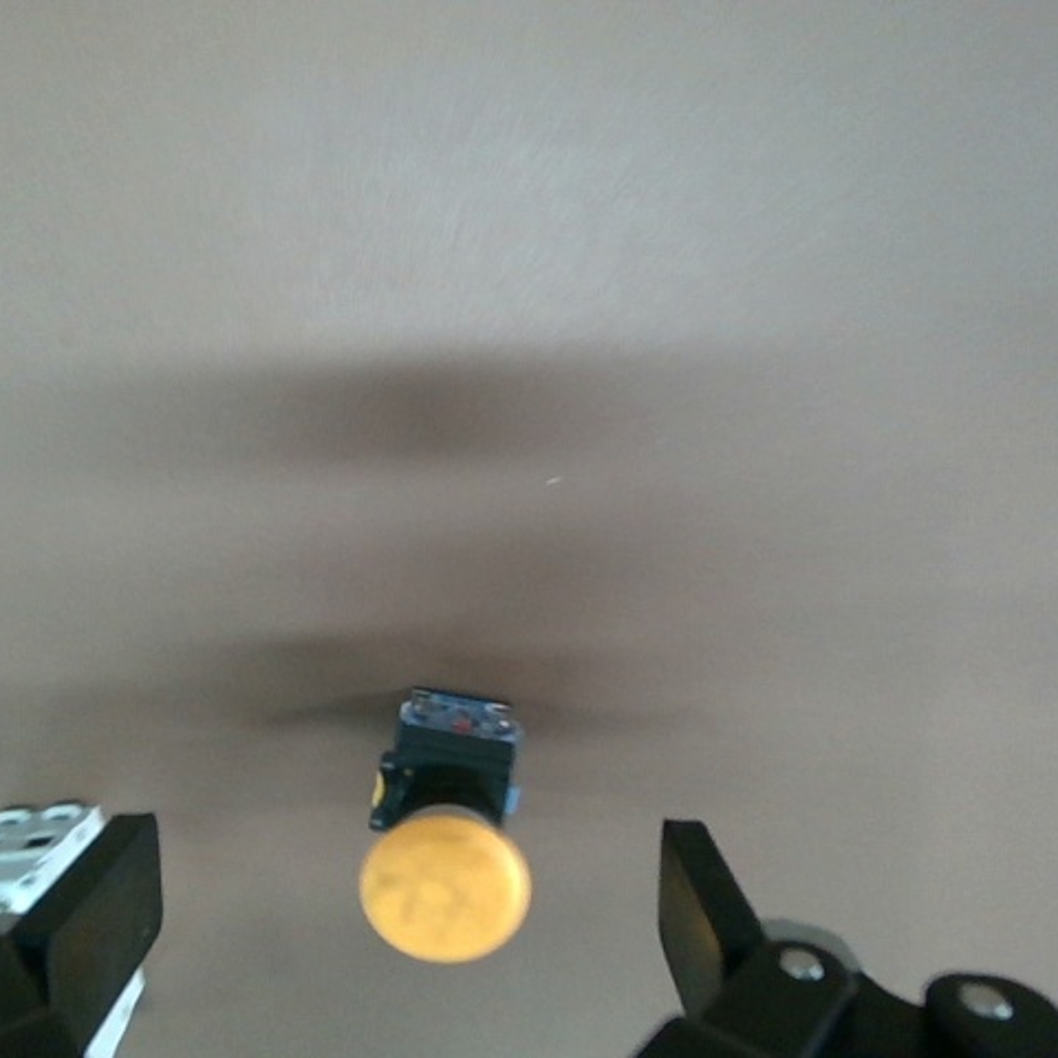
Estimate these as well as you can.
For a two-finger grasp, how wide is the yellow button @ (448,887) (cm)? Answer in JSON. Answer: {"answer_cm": 4}
